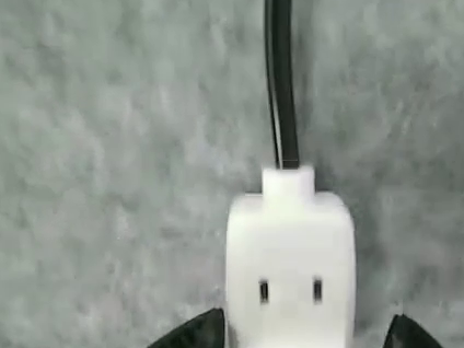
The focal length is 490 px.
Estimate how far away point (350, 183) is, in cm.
12.0
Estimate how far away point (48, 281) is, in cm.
13.3
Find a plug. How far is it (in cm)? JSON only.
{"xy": [290, 234], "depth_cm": 10.6}
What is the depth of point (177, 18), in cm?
10.4
